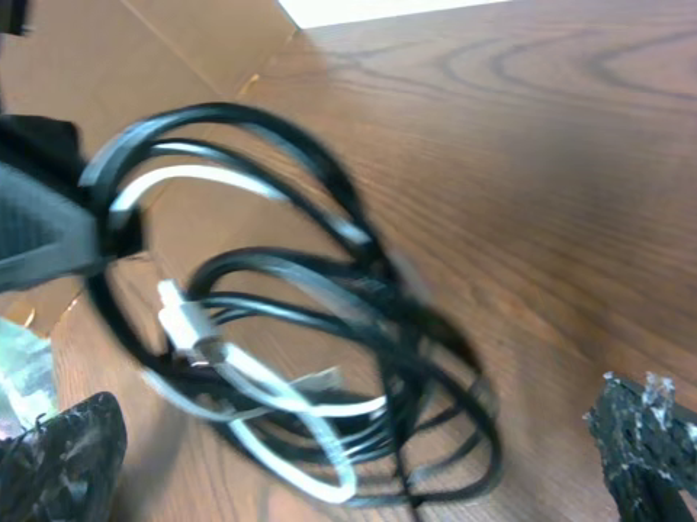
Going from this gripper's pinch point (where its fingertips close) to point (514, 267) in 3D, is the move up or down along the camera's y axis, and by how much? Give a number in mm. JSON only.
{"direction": "up", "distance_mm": 30}

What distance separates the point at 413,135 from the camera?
0.53m

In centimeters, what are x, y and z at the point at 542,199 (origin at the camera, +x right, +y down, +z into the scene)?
(15.5, -4.9, 37.6)

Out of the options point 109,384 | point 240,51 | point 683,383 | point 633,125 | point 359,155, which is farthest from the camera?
point 240,51

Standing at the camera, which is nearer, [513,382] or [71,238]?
[71,238]

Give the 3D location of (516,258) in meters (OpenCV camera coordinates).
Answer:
(0.129, -0.002, 0.361)

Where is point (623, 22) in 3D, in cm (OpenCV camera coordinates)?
(25.0, -21.7, 42.5)

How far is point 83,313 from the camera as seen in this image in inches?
33.83

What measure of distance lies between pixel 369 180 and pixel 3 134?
404mm

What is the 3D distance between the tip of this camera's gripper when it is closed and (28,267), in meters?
0.10

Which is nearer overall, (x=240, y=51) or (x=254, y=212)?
(x=254, y=212)

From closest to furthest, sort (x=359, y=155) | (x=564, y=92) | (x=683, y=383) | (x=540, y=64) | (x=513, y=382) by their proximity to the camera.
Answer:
(x=683, y=383) < (x=513, y=382) < (x=564, y=92) < (x=540, y=64) < (x=359, y=155)

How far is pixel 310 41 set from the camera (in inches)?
35.63

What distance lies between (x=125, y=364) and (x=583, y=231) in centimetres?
59.5

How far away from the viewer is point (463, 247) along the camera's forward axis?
0.40 metres

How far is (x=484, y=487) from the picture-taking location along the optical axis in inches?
11.33

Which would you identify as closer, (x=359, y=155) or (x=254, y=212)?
(x=359, y=155)

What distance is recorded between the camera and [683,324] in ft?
0.89

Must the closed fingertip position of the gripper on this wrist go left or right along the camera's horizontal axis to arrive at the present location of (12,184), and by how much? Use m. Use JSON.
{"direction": "left", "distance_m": 0.096}

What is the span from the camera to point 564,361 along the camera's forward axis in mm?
299

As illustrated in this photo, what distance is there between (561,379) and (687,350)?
6.9cm

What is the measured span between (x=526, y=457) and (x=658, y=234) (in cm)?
16.7

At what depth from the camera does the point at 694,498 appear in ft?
0.21

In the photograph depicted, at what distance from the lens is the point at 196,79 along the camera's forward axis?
0.93 metres

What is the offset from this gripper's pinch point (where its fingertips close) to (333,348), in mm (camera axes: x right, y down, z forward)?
(-13, 45, 333)

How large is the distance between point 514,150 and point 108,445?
409mm

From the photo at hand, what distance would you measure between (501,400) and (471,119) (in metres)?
0.29
